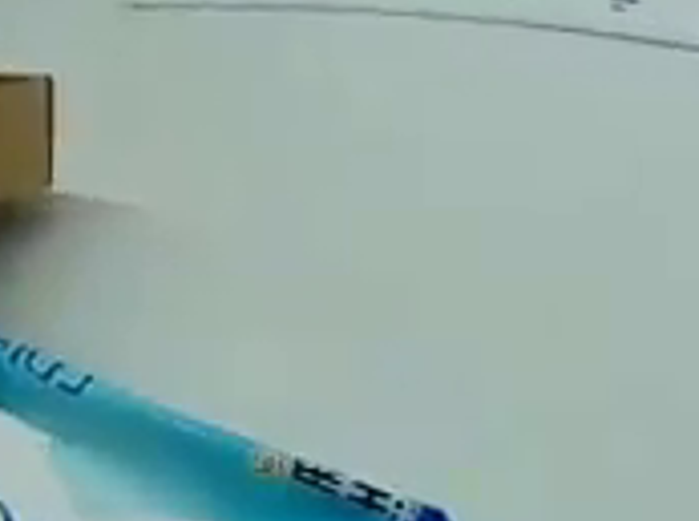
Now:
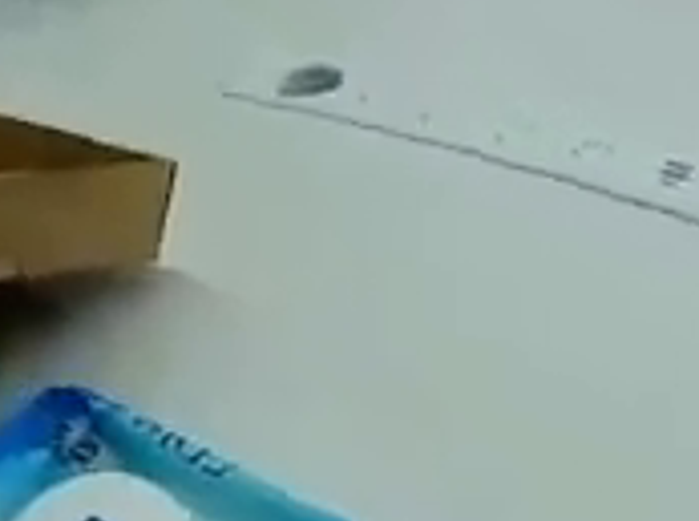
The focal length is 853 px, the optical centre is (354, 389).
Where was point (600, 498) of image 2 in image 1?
[571, 364]
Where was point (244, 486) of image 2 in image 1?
[108, 401]
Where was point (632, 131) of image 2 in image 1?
out of view
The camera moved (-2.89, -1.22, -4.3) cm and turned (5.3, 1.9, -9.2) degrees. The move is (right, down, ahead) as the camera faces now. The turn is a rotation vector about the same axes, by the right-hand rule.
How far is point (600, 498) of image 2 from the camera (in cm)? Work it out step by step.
Same point in image 1: (571, 364)
Lens distortion: too large to triangulate
Estimated depth ~ 25.0 cm
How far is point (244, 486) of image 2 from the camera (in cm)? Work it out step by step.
Same point in image 1: (108, 401)
Lens distortion: small
Without the rotation = (108, 401) rotated by (-5.3, -1.9, 9.2) degrees = (71, 438)
Disparity in x = 71 - 244 = -173 px
Pixels from centre = 71 - 354 = -283 px
Depth = (focal length * move right - pixels from centre * move ahead) / disparity = (853 * (-2.89) - (-283) * (-4.3)) / (-173) = (-2465.17 - 1216.9) / (-173) = -3682.07 / (-173) = 21.3 cm
